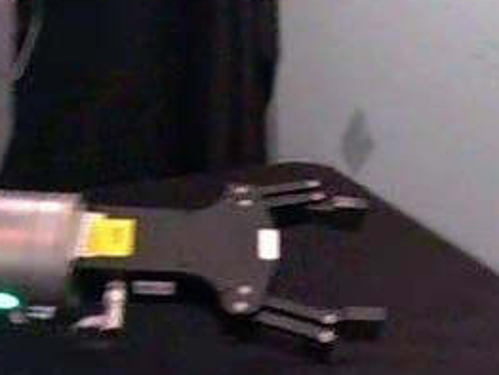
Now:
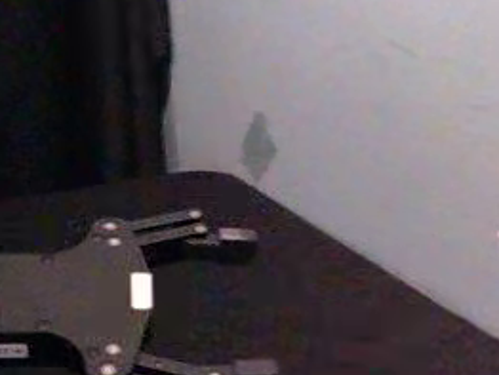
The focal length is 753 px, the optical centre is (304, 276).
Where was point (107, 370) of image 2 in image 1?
[240, 306]
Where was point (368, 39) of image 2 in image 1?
[469, 39]
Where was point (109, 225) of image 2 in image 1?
[240, 189]
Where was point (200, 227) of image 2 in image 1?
[318, 195]
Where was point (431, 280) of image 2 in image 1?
out of view
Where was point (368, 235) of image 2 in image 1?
[459, 224]
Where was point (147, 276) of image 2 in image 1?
[273, 233]
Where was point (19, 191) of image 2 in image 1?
[132, 175]
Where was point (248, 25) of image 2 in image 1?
[354, 26]
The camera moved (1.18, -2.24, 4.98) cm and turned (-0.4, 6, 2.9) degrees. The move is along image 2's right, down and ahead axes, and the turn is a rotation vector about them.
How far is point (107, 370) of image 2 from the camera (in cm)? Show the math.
Match in image 1: (240, 306)
Lens distortion: small
Corrected for the turn = (240, 306) rotated by (0.4, -6, -2.9) degrees = (161, 306)
Disparity in y = 306 - 370 = -64 px
Pixels from centre = 306 - 276 = 30 px
Depth = (focal length * move down - pixels from centre * move ahead) / disparity = (753 * (-2.24) - 30 * 4.98) / (-64) = (-1686.72 - 149.4) / (-64) = -1836.12 / (-64) = 28.7 cm
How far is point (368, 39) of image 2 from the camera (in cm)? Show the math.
Match in image 1: (469, 39)
Lens distortion: small
Corrected for the turn = (469, 39) rotated by (0.4, -6, -2.9) degrees = (376, 31)
Disparity in x = 376 - 368 = 8 px, too small to triangulate
Estimated depth ≈ 59.2 cm
